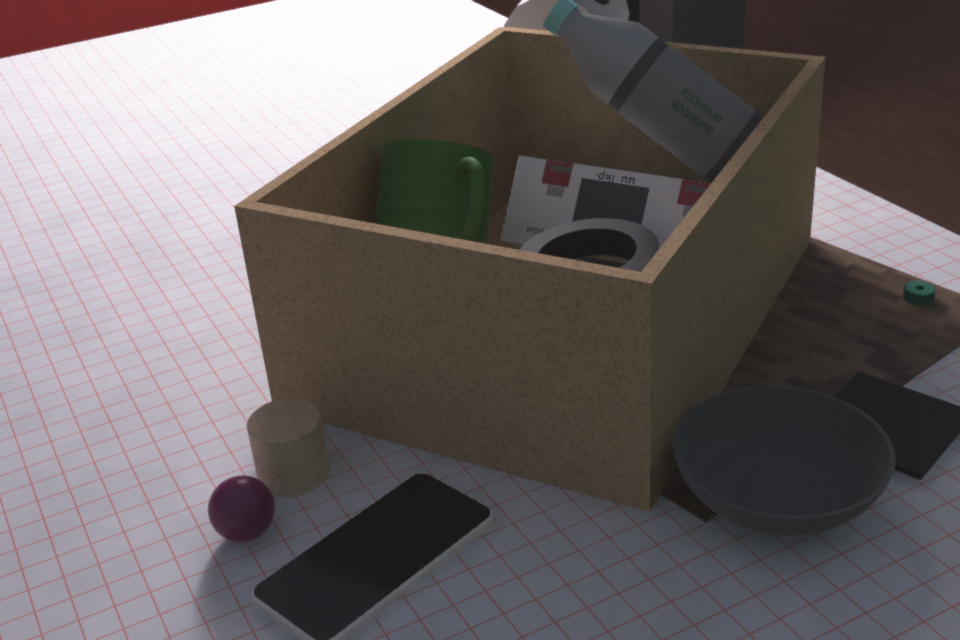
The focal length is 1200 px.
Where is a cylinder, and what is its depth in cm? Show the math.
Pixel: (289, 446)
Edge pixels: (279, 399), (298, 495)
Span in pixels = √((298 - 279)² + (495 - 399)²) = 98 px
Physical span ≈ 6.7 cm
Depth = focal length · physical span / span in pixels = 1200 · 6.7 / 98 = 82.0 cm
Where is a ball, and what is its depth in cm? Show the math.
Pixel: (241, 508)
Edge pixels: (208, 508), (274, 508)
Span in pixels = 274 - 208 = 66 px
Physical span ≈ 4.1 cm
Depth = focal length · physical span / span in pixels = 1200 · 4.1 / 66 = 74.5 cm
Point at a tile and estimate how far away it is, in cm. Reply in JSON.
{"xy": [906, 420], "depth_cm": 83.0}
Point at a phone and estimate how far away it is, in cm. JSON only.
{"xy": [372, 559], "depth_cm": 74.5}
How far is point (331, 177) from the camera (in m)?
0.895
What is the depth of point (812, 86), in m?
0.961
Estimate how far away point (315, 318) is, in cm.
83.2
